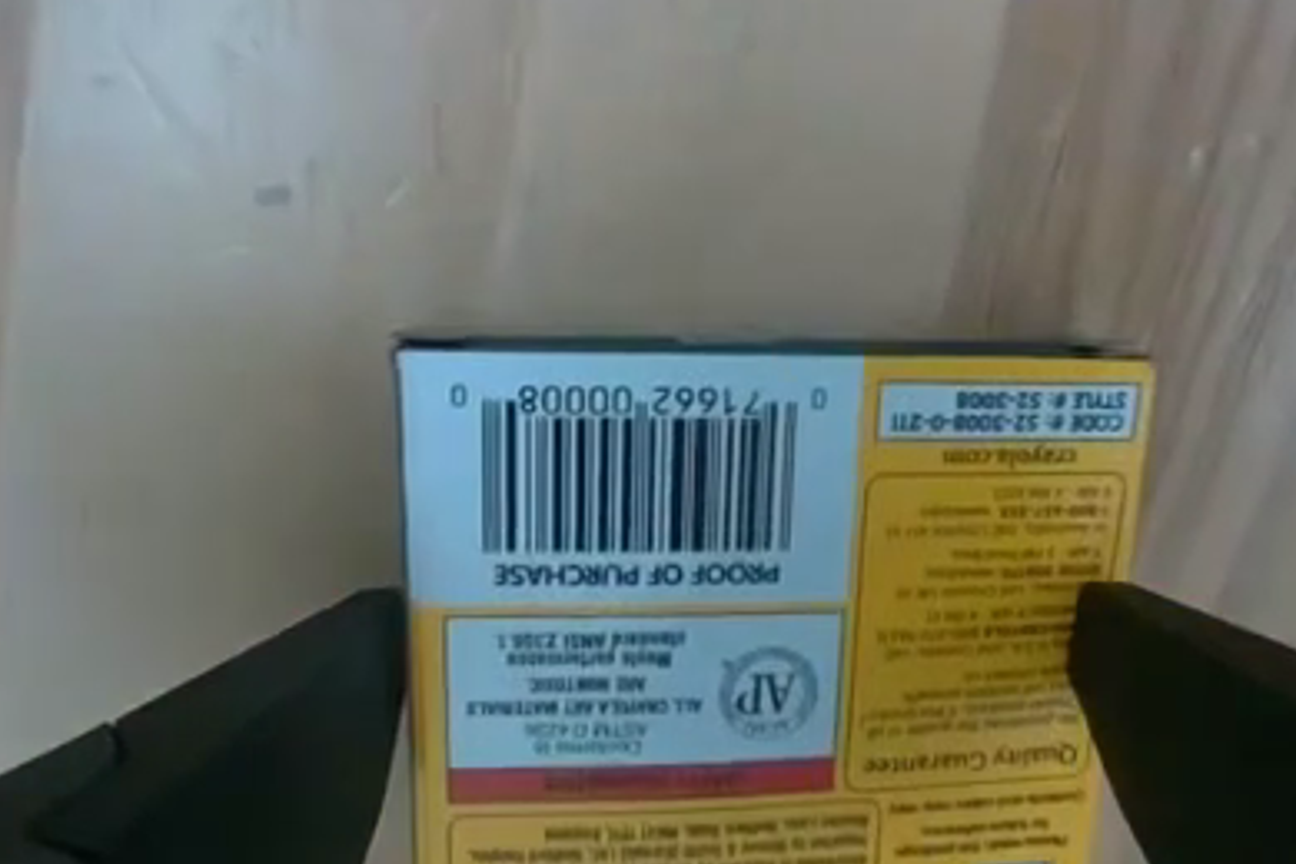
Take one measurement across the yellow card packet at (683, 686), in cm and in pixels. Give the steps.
True span ≈ 6.3 cm
Opposite edges: (413, 686), (1068, 686)
Span in the image = 1068 − 413 = 655 px
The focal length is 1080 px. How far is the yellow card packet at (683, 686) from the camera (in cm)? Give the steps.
Depth = focal length × true span / span in the image = 1080 × 6.3 / 655 = 10.4 cm
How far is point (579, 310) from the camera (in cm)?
10.2
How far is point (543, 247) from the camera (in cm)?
10.0
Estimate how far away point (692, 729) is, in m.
0.10
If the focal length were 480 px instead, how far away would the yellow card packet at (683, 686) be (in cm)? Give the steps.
Depth = focal length × true span / span in the image = 480 × 6.3 / 655 = 4.6 cm
